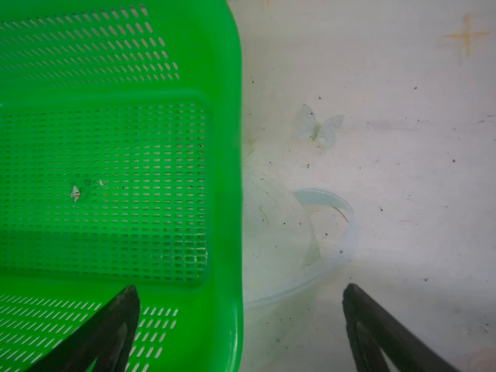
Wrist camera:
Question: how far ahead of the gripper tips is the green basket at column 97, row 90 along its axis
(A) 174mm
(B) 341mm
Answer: (A) 174mm

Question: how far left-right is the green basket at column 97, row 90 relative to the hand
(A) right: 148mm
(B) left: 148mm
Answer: (B) left: 148mm

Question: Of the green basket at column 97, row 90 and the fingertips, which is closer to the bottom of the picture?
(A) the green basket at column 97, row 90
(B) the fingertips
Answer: (B) the fingertips

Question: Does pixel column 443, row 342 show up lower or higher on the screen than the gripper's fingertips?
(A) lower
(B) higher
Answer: (A) lower

